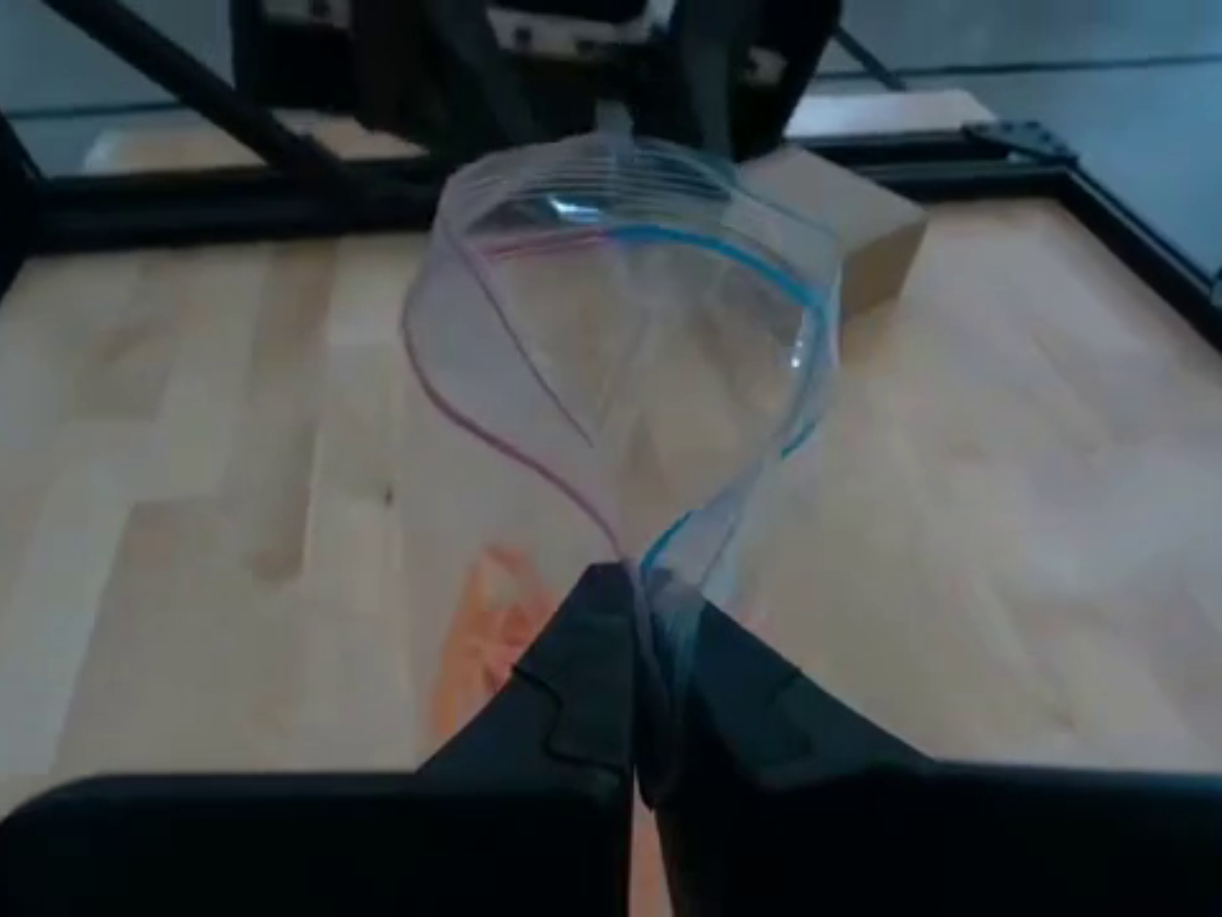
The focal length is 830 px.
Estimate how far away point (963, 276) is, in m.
0.53
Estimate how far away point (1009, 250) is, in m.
0.55
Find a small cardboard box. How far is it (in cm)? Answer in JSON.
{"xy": [879, 225], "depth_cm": 47.3}
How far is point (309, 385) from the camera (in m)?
0.45
